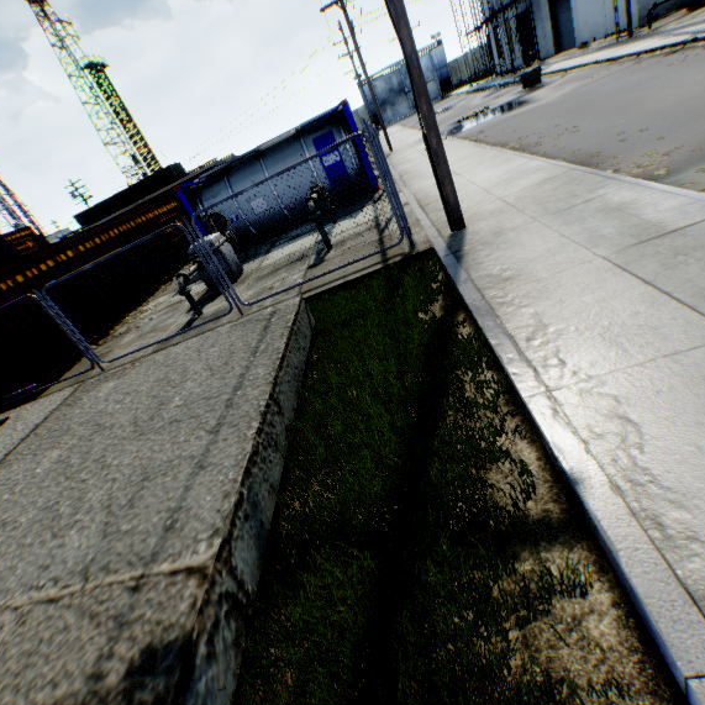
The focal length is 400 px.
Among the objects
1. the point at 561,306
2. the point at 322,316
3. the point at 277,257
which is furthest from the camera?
the point at 277,257

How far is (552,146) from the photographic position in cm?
1006

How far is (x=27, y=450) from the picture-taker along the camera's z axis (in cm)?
540

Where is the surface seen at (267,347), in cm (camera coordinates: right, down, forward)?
(-109, -7, 497)

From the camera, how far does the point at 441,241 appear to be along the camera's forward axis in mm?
7096

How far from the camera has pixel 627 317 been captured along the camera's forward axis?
3585mm

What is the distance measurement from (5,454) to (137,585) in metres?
4.73

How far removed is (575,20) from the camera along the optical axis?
27.1 m

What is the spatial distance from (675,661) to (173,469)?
137 inches

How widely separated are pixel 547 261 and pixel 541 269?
21cm

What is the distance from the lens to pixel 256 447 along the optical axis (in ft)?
11.2

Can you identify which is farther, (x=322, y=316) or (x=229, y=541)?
(x=322, y=316)

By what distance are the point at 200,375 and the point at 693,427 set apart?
4.83 metres

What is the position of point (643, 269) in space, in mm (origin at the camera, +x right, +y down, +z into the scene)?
(2918, -838, 4065)

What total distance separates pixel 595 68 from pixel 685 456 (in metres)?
22.8

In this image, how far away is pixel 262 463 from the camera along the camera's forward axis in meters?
3.42

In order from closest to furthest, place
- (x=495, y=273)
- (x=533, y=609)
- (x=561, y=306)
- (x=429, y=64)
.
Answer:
1. (x=533, y=609)
2. (x=561, y=306)
3. (x=495, y=273)
4. (x=429, y=64)

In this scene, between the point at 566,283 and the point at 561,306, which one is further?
the point at 566,283

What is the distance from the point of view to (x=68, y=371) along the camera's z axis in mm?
10417

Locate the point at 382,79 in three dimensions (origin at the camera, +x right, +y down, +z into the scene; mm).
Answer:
(3843, -36384, 51893)

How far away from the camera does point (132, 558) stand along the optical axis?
280cm

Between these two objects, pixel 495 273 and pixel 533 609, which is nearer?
pixel 533 609

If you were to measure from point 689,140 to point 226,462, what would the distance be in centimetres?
893
